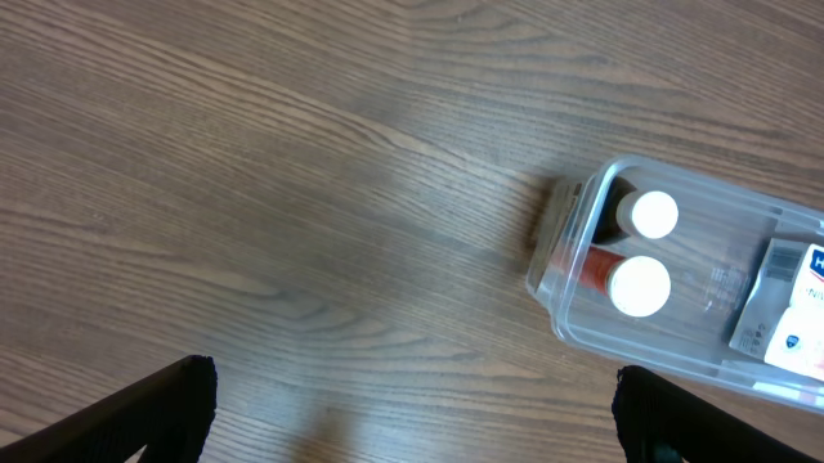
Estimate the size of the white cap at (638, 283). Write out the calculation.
True span ≈ 3.3 cm
Edge pixels: (638, 256), (638, 317)
Span in the image = 317 - 256 = 61 px
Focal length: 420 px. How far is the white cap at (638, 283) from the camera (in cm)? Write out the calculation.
Distance from the camera = focal length × true span / span in the image = 420 × 3.3 / 61 = 22.7 cm
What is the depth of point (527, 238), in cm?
37.0
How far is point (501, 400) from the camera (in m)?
0.38
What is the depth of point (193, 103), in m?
0.34
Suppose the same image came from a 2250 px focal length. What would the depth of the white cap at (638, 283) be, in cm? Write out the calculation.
Distance from the camera = focal length × true span / span in the image = 2250 × 3.3 / 61 = 121.7 cm
